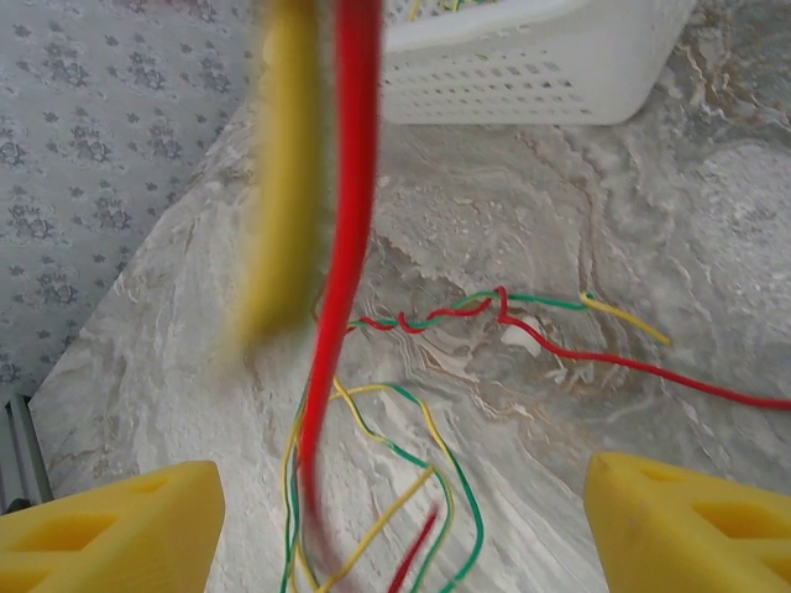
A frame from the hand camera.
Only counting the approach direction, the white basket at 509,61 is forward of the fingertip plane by 7.0 inches.
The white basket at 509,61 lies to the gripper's right.
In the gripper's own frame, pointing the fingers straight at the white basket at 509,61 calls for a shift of 2.0 inches to the right and 3.0 inches up.
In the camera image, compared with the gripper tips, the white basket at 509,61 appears higher.
